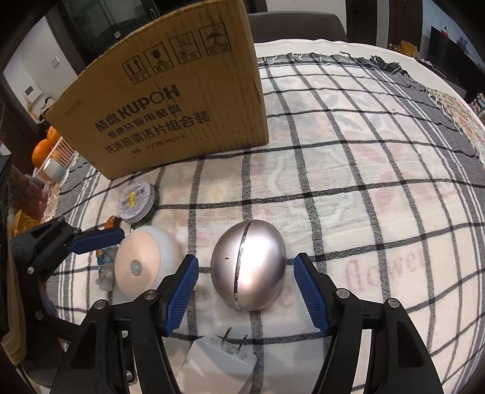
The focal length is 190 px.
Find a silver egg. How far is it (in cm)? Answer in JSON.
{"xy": [248, 262], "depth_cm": 11.1}
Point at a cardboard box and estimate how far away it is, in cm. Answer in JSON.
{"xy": [177, 91], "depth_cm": 11.8}
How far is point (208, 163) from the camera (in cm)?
19.3
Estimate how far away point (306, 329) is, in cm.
10.8
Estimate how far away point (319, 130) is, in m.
0.185
